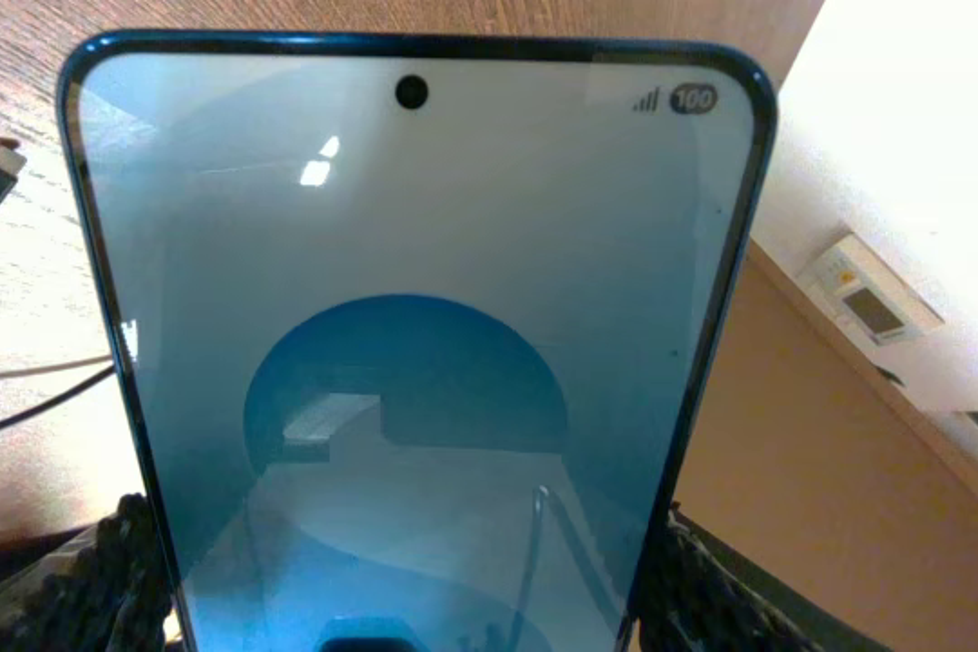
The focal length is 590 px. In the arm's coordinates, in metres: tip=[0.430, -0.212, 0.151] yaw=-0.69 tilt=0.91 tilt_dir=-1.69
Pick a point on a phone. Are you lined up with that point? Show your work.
Phone: pixel (413, 223)
Where the gripper would land if lowered straight down: (411, 534)
Offset right in the image ~ 0.019 m
Offset up in the image ~ 0.039 m
Image right, in the arm's axes = (cos(yaw), sin(yaw)) = (cos(-0.69), sin(-0.69)) = (0.771, -0.637)
Image up, in the arm's axes = (-sin(yaw), cos(yaw)) = (0.637, 0.771)
Move = offset right * image right + offset up * image up = 0.019 * (0.771, -0.637) + 0.039 * (0.637, 0.771) = (0.039, 0.018) m
Goal = tip + move = (0.430, -0.212) + (0.039, 0.018) = (0.469, -0.194) m
Distance to move = sqrt(0.039**2 + 0.018**2) = 0.043 m
Lined up (within 0.02 m)? 0.043 >= 0.02, so no
